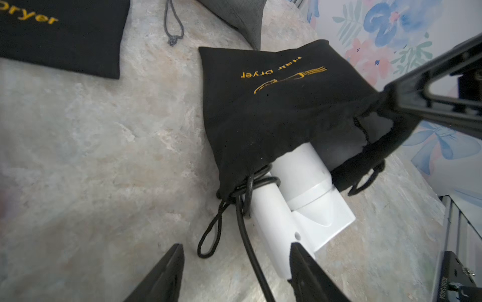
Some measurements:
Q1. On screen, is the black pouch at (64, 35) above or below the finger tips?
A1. above

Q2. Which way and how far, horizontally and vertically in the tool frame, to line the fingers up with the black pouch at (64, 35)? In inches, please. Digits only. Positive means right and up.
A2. [-7.1, 4.4]

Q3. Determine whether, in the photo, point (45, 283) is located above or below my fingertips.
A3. below

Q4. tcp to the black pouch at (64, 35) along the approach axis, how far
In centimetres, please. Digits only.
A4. 14.7

